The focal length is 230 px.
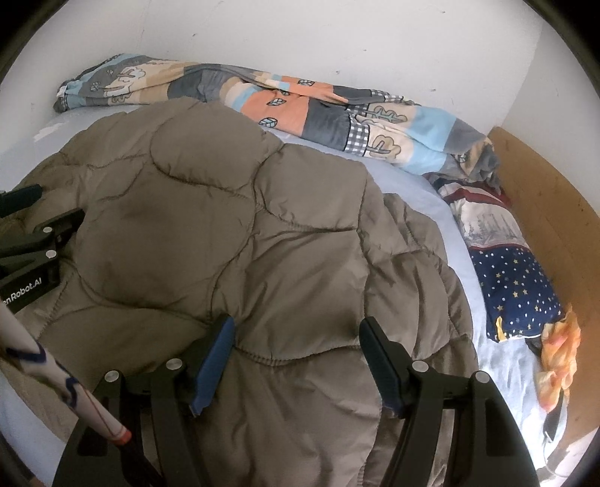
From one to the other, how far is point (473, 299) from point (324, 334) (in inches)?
16.02

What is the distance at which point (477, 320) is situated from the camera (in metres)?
0.311

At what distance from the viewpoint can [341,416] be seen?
8.8 centimetres

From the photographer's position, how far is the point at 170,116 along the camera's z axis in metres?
0.148

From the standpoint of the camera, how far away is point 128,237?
0.325 ft

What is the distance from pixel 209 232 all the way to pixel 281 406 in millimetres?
100

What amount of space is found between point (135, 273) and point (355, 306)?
0.121 m

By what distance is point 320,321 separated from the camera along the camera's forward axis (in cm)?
11.5

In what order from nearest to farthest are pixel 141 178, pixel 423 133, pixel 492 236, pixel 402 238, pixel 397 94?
pixel 141 178, pixel 402 238, pixel 492 236, pixel 423 133, pixel 397 94

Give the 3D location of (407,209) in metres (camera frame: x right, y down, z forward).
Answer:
(0.120, -0.052, 0.223)

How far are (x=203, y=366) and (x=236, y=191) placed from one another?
12.1 cm

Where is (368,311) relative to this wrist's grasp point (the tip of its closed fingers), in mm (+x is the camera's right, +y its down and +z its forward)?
(43, -4, 2)

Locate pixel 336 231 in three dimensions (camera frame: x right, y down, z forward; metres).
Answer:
(0.030, -0.019, 0.164)

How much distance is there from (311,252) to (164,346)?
9.7 centimetres

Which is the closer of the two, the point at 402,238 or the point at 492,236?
the point at 402,238

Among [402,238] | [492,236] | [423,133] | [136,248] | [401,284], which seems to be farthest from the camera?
[423,133]

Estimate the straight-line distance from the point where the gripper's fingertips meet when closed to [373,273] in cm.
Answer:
6.3

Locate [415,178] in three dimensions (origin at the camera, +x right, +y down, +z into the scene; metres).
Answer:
(0.380, -0.252, 0.624)

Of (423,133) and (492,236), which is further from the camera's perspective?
(423,133)

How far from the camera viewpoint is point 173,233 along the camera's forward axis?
114mm

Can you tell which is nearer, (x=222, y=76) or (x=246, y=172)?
(x=246, y=172)

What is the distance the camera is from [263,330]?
106mm

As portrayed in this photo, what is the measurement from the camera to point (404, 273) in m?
0.162

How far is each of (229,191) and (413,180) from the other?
2.107 ft

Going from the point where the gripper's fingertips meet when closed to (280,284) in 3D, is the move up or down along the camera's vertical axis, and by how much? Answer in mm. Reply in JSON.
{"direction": "up", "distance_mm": 22}

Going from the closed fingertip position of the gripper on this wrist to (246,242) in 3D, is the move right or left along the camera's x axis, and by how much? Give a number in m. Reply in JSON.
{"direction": "left", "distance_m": 0.031}

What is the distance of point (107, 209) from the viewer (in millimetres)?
101
